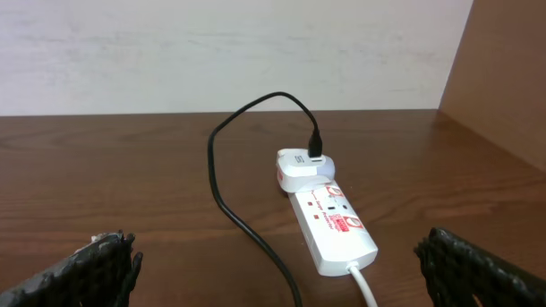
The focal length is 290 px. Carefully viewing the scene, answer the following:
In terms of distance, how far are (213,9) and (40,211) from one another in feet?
1.342

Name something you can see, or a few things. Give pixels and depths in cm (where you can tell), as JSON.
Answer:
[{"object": "wooden wall panel", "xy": [516, 73], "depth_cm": 52.0}, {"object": "black cable", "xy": [242, 224]}, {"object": "socket", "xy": [332, 221], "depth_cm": 31.6}]

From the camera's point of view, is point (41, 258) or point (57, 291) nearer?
point (57, 291)

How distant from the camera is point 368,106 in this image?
0.685m

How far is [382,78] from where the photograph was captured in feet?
2.146

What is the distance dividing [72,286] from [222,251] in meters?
0.243

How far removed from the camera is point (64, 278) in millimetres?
67

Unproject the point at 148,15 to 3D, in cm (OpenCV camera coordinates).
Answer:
(-21.8, -24.1, 50.2)

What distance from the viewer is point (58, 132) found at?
20.12 inches

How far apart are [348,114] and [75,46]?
21.71 inches

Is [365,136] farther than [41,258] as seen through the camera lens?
Yes

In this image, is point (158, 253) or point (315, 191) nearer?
point (158, 253)

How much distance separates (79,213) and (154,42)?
33.2 cm

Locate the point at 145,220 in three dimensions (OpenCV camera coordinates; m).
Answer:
(-0.147, 0.078, 0.334)

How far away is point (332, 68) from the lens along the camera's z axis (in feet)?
2.030

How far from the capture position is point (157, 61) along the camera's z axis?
0.542 meters

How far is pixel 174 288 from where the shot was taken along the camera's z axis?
0.262 meters

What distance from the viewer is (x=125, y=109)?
0.577 metres
